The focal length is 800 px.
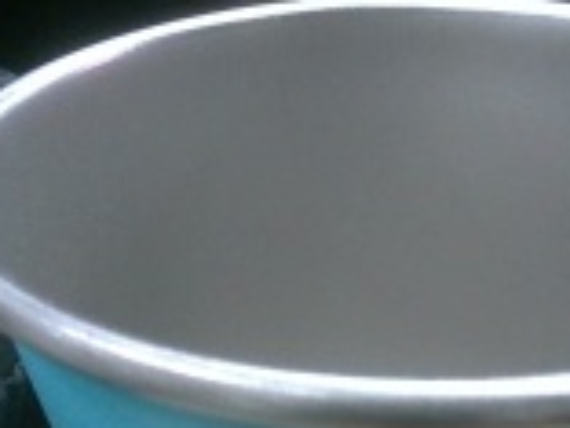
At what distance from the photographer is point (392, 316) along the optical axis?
0.115 m

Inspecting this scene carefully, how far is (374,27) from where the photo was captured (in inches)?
3.97

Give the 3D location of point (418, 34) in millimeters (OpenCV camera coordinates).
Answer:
(17, -22, 100)

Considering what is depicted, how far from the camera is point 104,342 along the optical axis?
46 mm

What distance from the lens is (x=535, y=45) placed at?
96mm

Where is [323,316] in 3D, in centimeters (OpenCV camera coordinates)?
(0.6, 1.5, 11.4)

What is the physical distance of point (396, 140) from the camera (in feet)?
0.341

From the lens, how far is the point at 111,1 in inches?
32.46

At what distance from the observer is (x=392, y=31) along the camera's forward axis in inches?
3.96

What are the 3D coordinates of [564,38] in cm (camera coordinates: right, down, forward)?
(3.3, -2.1, 9.5)

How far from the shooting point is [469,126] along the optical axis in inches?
3.95

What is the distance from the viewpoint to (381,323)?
115 mm
